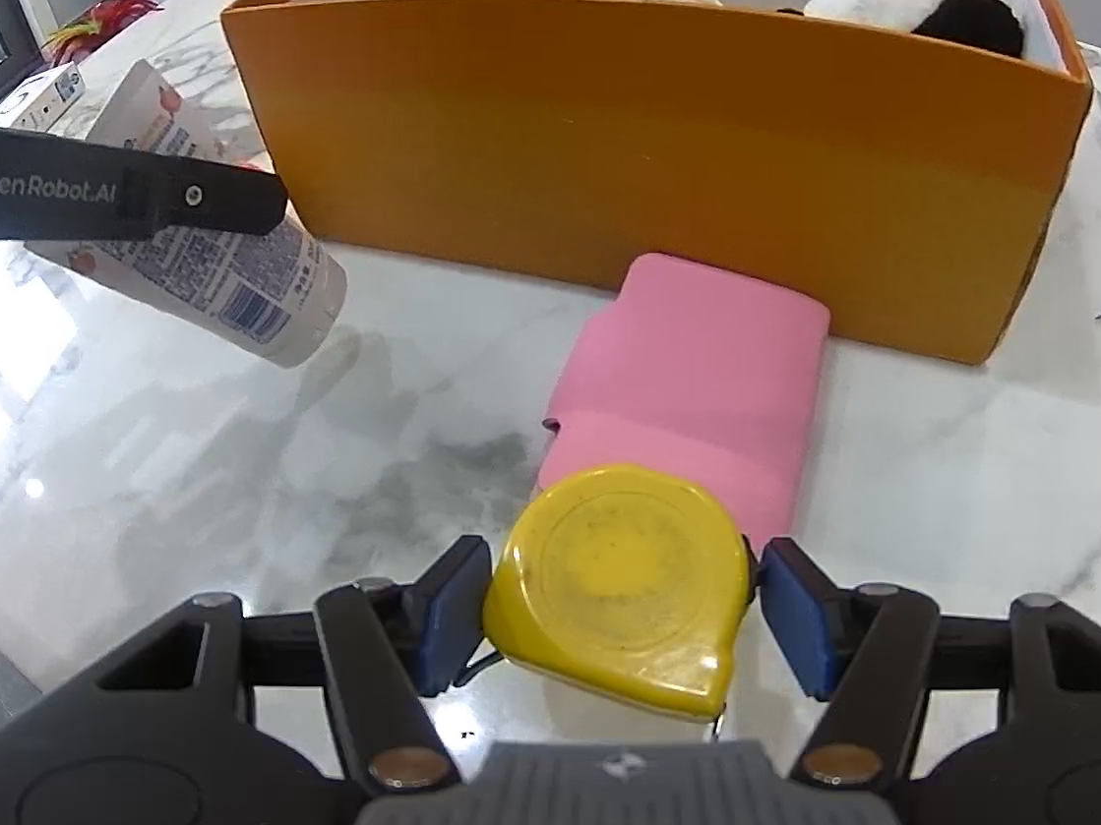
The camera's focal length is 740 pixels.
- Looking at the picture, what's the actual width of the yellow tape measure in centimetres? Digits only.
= 4.3
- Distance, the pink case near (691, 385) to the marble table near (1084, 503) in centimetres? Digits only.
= 13.6
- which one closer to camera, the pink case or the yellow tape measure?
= yellow tape measure
